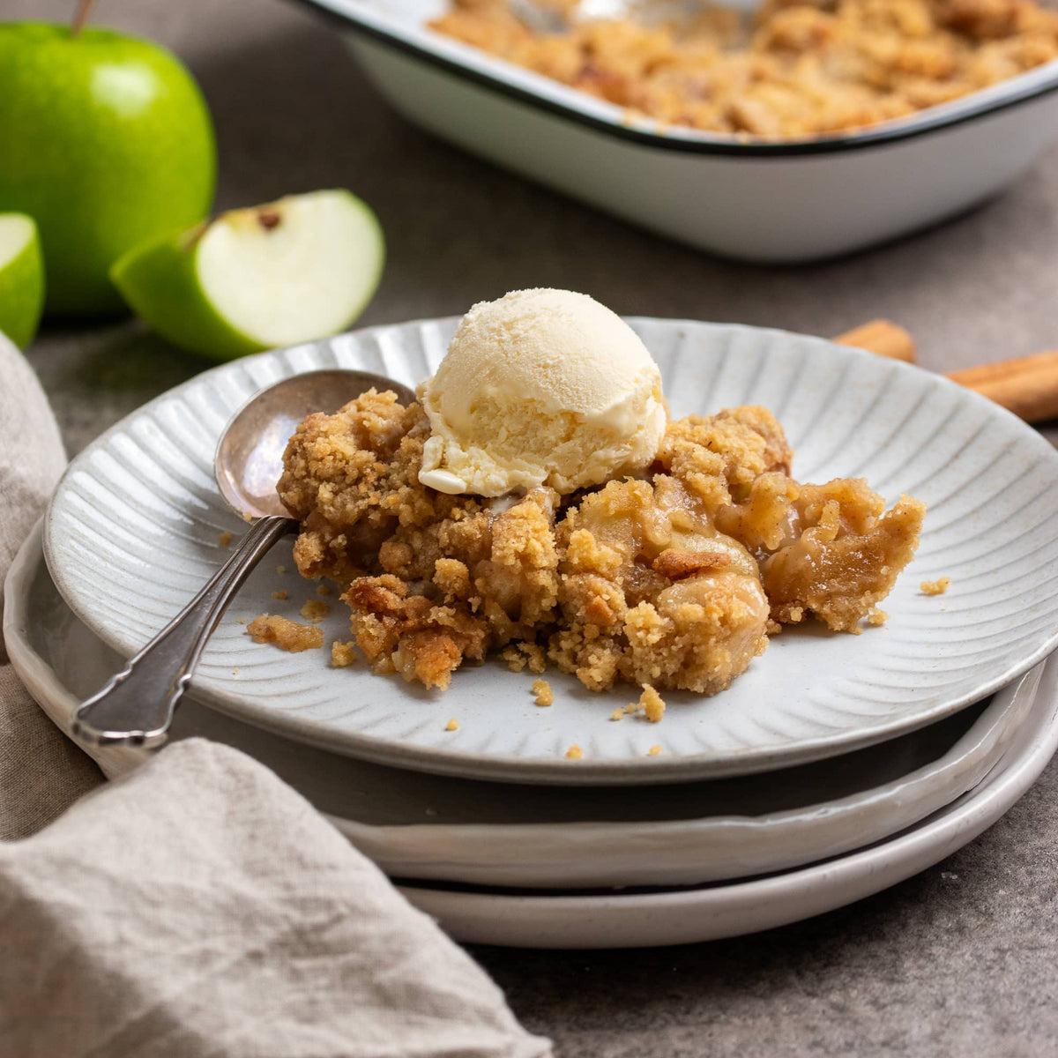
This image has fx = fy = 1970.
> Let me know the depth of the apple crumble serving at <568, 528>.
About 42.7 centimetres
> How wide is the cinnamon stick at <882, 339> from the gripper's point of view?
About 1.0 centimetres
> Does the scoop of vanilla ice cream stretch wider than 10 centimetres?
No
